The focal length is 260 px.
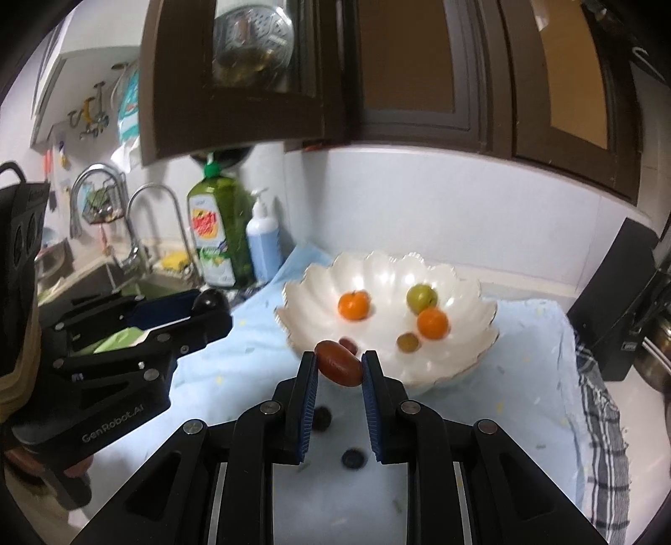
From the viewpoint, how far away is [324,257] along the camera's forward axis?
0.49 metres

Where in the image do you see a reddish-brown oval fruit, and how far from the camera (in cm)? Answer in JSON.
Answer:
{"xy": [339, 362], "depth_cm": 11.7}

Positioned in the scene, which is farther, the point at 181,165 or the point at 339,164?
the point at 181,165

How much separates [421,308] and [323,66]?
42.9 cm

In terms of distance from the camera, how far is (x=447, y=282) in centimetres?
38.9

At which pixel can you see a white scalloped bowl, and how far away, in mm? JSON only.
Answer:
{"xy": [474, 302], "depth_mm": 333}

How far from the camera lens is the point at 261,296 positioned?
1.489ft

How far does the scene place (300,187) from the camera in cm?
45.2

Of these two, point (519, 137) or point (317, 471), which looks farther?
point (519, 137)

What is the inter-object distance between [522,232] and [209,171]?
0.57 meters

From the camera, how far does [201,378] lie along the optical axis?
11.44 inches

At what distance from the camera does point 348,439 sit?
0.23 m

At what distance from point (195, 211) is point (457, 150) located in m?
0.48

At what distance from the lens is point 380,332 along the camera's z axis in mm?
362

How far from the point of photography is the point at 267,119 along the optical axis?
0.889 feet

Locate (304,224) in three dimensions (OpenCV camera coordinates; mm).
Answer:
(-68, -123, 490)

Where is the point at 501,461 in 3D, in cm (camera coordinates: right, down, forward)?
(4.6, 4.9, 5.0)

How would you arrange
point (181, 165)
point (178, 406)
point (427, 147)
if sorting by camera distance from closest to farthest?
point (178, 406) → point (427, 147) → point (181, 165)

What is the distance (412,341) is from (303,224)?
307mm
